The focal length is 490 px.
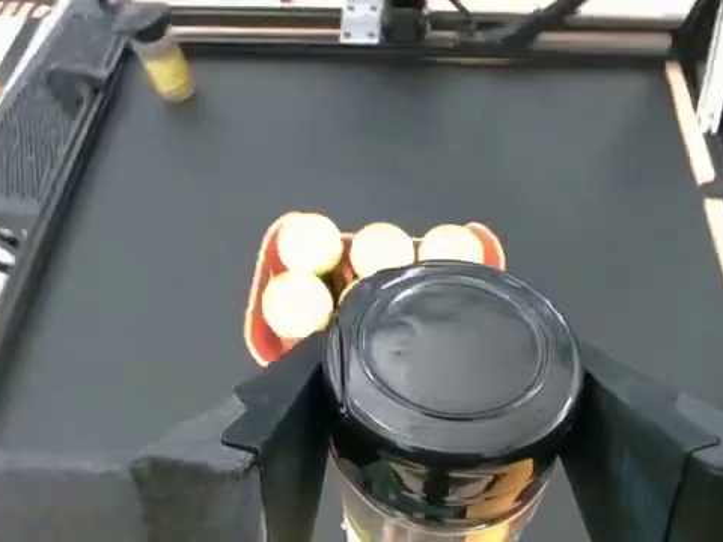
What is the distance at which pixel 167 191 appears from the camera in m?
0.557

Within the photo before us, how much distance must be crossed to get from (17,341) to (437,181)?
1.484ft

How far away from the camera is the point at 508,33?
0.596 meters

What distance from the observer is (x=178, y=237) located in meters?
0.529

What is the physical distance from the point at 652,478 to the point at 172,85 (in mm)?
647

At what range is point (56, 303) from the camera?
503mm

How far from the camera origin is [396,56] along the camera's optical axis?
24.78 inches

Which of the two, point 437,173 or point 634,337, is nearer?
point 634,337

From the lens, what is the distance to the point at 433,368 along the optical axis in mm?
81

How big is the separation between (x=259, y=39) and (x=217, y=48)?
5.8 cm

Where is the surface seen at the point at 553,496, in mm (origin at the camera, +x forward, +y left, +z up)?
(392, -160, -187)

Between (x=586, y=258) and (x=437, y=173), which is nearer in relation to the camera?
(x=586, y=258)

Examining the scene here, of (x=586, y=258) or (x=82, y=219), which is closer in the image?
(x=586, y=258)

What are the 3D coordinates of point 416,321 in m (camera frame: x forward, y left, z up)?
(0.088, -0.010, -0.009)

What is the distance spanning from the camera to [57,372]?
0.470 meters

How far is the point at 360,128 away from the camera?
58.3cm

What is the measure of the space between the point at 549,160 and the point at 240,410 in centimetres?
54.9

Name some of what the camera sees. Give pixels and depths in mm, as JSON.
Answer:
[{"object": "dark grey lid", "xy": [451, 339], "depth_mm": 85}]
